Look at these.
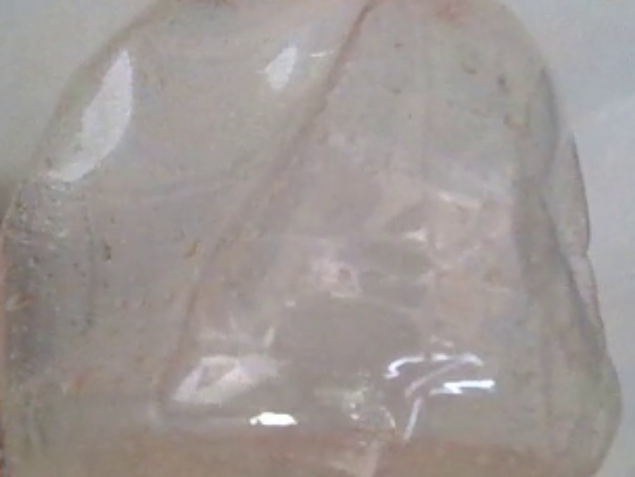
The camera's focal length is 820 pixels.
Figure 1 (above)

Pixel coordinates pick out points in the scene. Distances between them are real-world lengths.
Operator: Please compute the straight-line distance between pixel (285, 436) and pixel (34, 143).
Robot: 0.158 meters
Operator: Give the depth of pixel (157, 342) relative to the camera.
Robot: 0.065 meters
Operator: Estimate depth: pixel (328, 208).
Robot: 0.071 meters
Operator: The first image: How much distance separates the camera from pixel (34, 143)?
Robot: 0.200 meters
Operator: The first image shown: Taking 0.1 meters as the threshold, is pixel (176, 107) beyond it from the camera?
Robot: nope
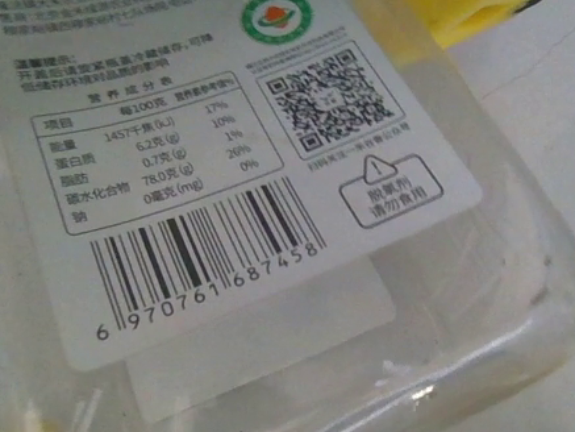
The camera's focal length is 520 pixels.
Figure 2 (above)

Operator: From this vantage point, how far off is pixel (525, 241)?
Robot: 0.129 meters
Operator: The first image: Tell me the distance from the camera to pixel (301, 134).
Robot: 0.074 meters
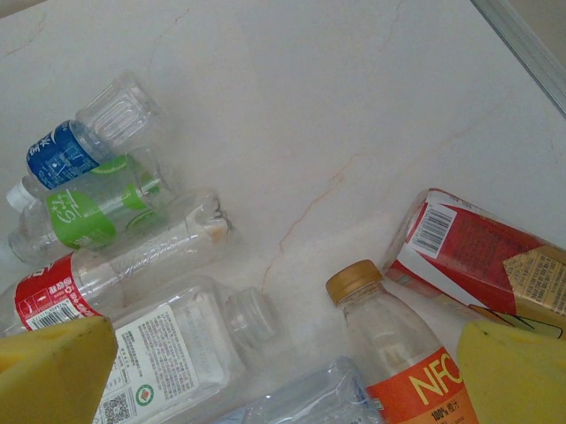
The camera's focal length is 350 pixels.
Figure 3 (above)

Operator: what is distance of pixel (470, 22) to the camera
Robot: 0.346 meters
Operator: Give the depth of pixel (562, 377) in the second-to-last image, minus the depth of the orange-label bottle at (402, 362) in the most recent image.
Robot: -0.098 meters
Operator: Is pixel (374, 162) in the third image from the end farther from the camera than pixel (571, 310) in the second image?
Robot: nope
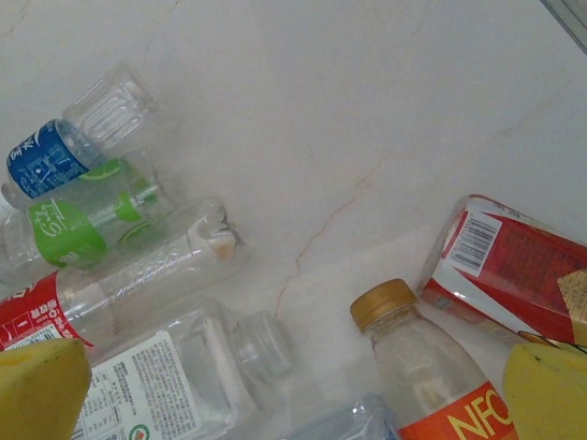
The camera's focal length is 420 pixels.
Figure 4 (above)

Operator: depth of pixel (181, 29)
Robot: 0.404 meters
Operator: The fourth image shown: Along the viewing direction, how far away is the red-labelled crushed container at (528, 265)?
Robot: 0.223 meters
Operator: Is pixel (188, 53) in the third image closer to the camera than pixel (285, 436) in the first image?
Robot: nope
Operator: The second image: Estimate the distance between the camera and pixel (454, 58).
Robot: 0.162 meters
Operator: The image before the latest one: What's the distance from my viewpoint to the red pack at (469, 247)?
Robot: 0.215 meters
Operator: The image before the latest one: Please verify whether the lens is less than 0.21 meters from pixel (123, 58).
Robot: nope
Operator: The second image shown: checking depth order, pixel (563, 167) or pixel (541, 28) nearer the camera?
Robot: pixel (563, 167)
